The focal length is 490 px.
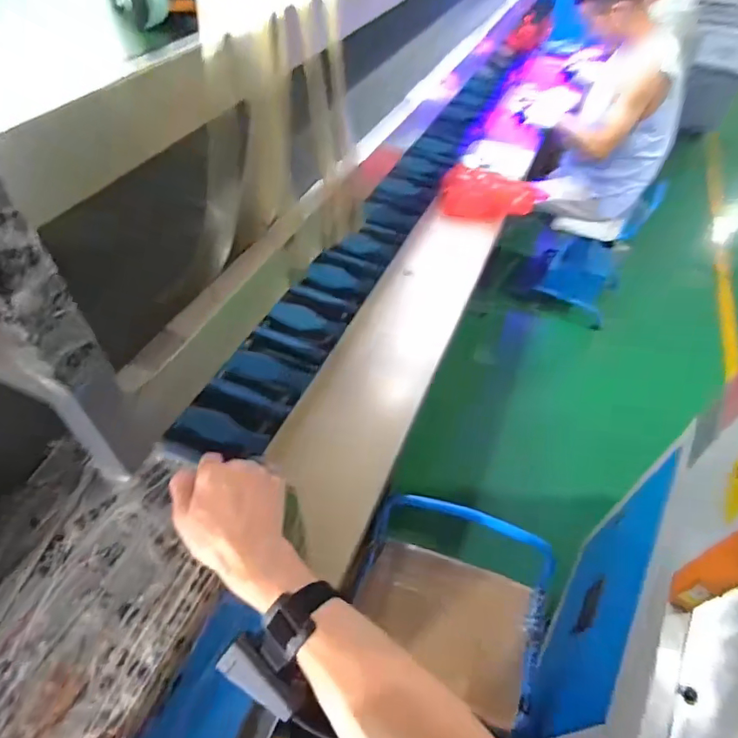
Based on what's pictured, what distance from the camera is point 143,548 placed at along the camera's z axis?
16.93 inches

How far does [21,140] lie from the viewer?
477 mm

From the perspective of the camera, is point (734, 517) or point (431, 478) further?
point (431, 478)

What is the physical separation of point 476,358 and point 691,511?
1.22 m

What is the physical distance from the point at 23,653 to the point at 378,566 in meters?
0.72

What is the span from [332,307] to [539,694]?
3.239ft

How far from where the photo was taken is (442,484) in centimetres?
171.0

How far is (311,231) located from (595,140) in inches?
61.10

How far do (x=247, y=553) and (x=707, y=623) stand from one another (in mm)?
761

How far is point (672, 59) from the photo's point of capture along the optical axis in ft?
5.63

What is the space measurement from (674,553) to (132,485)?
0.85 metres

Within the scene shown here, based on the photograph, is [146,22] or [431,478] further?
[431,478]

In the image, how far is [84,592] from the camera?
40.5 centimetres

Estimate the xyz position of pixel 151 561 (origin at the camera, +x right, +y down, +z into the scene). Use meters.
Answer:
(-0.189, 0.168, 0.423)

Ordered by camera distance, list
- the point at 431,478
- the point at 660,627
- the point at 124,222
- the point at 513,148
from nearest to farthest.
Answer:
the point at 124,222, the point at 660,627, the point at 431,478, the point at 513,148

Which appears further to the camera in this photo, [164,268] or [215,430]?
[215,430]

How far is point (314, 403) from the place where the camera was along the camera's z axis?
1015 mm

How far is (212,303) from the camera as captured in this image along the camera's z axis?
651 mm

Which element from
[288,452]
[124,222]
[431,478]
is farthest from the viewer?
[431,478]

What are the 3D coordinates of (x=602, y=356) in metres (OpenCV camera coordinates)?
(0.719, -0.039, 1.496)

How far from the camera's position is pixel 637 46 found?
1.77m

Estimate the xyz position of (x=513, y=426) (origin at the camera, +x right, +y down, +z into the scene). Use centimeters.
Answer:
(49.6, 19.9, 167.3)

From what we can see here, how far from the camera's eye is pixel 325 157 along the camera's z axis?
785 mm
